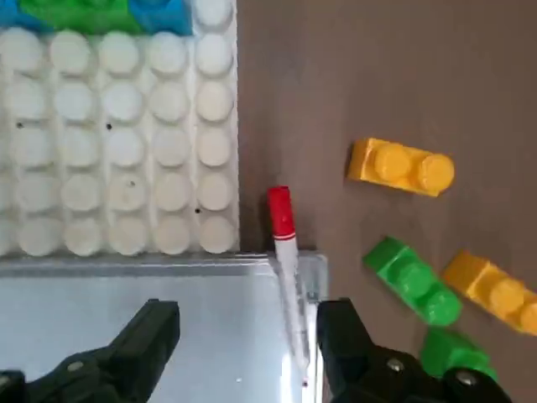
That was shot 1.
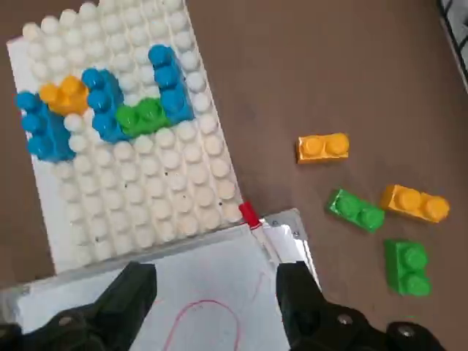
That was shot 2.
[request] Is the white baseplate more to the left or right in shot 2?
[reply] Left
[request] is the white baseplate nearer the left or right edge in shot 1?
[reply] Left
